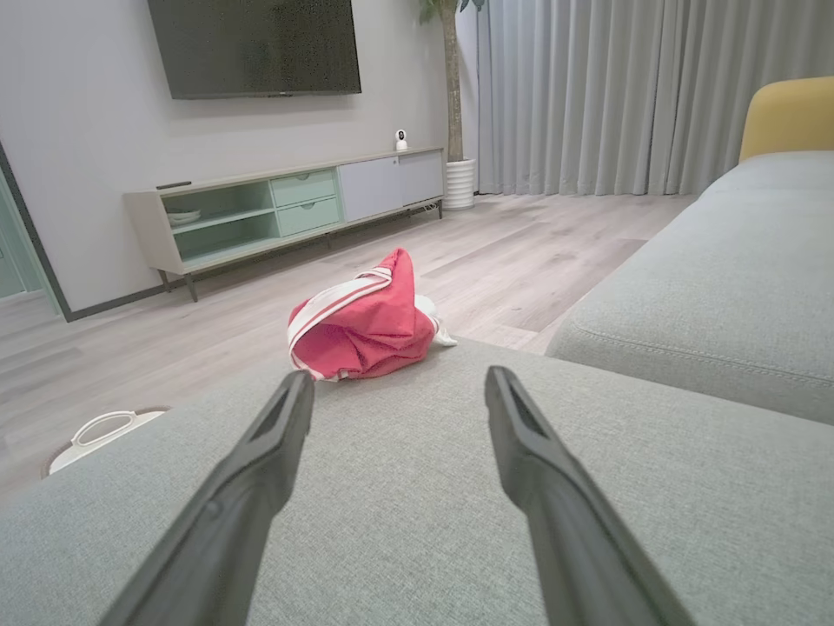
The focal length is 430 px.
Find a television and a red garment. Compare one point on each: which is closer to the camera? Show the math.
Television: pixel (243, 46), depth ≈ 215.9 cm
Red garment: pixel (360, 329), depth ≈ 41.7 cm
Compare the depths: 41.7 < 215.9
Closer: red garment
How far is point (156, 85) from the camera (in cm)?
199.3
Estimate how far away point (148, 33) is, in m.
1.914
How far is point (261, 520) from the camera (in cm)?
7.7
